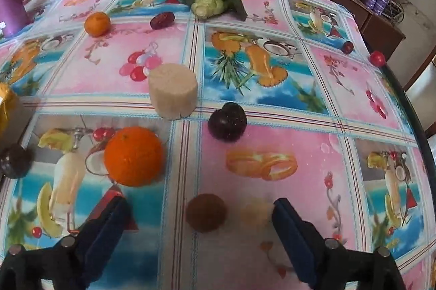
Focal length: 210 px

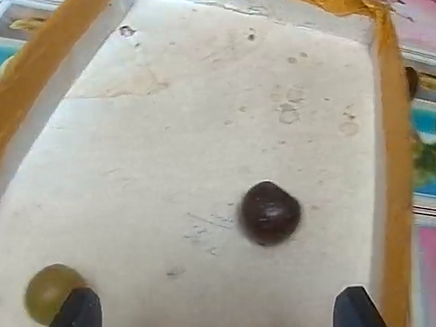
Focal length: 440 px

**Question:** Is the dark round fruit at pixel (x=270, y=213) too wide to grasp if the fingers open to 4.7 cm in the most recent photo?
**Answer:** no

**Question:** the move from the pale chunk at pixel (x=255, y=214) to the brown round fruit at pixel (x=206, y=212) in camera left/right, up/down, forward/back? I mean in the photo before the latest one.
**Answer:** left: 3.1 cm / up: 0.3 cm / back: 0.2 cm

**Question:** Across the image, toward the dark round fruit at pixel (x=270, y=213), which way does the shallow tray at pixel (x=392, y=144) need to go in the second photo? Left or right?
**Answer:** left

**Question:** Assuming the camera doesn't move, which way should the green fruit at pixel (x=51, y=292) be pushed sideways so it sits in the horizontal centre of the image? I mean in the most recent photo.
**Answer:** right

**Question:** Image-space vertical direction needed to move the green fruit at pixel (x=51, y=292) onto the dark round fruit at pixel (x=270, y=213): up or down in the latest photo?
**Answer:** up

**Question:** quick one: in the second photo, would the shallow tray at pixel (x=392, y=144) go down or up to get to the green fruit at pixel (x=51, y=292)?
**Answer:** down

